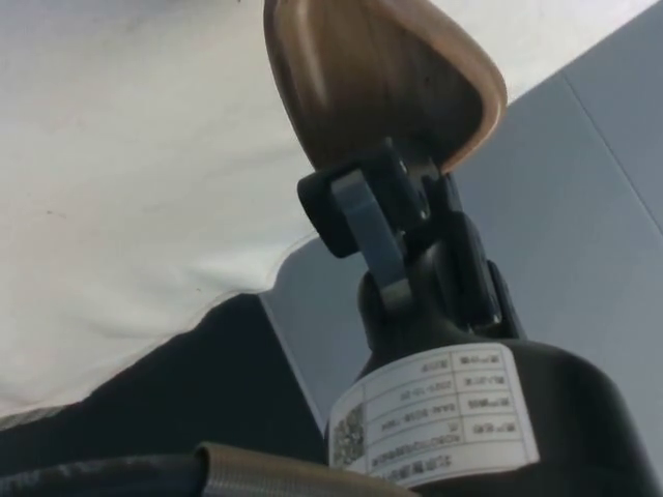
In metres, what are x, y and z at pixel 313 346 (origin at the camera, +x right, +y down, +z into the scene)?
(-0.041, 0.175, 1.268)

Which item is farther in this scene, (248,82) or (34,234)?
(34,234)

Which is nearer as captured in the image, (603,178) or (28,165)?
(28,165)

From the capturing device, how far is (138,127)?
1.130 ft

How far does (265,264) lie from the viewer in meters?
0.72

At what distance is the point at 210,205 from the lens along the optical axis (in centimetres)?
48.7

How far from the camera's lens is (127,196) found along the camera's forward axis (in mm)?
412

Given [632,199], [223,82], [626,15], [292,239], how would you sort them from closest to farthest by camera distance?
[223,82] < [626,15] < [292,239] < [632,199]

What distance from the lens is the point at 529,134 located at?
3.573 ft

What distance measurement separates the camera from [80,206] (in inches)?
15.61

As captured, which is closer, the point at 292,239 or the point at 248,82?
the point at 248,82

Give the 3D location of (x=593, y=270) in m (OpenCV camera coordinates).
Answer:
(0.439, 0.018, 1.074)

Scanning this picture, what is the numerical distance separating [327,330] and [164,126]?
3.016 ft

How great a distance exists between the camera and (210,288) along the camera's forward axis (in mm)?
711

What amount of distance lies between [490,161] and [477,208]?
0.09 m

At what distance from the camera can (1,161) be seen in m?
0.32

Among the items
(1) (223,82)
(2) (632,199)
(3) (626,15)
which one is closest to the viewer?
(1) (223,82)

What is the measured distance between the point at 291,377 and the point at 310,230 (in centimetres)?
65.9

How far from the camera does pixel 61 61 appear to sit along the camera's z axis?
272mm

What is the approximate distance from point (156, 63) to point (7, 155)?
8.9 centimetres

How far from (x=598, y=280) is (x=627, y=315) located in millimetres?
73

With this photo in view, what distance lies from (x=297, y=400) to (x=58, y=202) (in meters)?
0.94

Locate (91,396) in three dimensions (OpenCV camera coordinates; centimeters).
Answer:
(-40.1, 22.6, 105.4)
